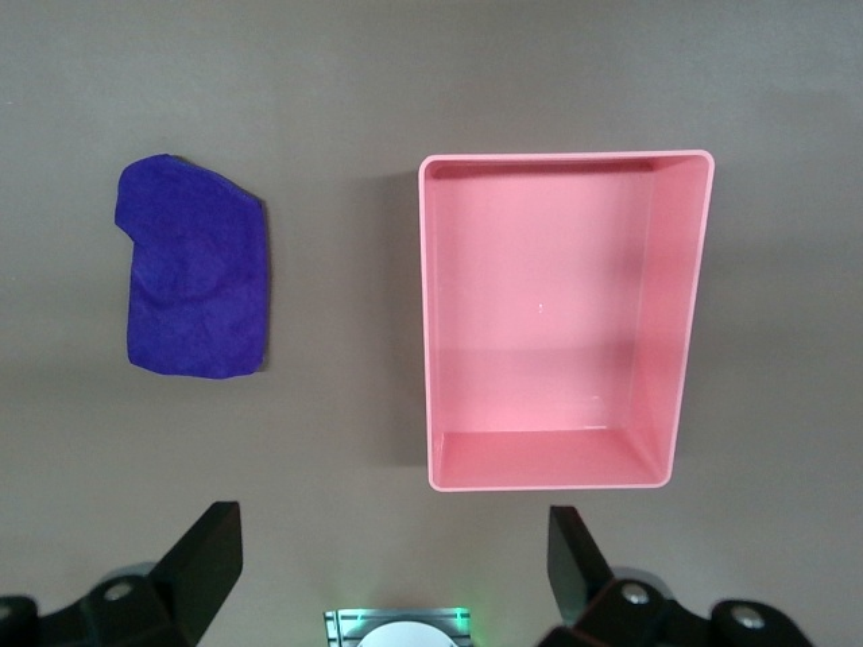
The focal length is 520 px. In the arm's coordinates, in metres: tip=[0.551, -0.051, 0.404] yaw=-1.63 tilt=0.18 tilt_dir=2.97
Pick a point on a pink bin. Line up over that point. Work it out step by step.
Pink bin: pixel (561, 259)
Where the gripper would land: (425, 294)
Error right in the picture ≈ 0.140 m
Error up in the picture ≈ 0.011 m
Picture right, in the arm's axes = (cos(yaw), sin(yaw)) = (cos(-1.63), sin(-1.63)) = (-0.059, -0.998)
Picture up, in the arm's axes = (-sin(yaw), cos(yaw)) = (0.998, -0.059)
Move = error right × picture right + error up × picture up = 0.140 × (-0.059, -0.998) + 0.011 × (0.998, -0.059) = (0.003, -0.140) m
New position = tip + move = (0.551, -0.051) + (0.003, -0.140) = (0.554, -0.191) m
Distance to move = √(0.003² + (-0.140)²) = 0.140 m
Lined up to begin with (within 0.02 m)? 0.140 ≥ 0.02, so no
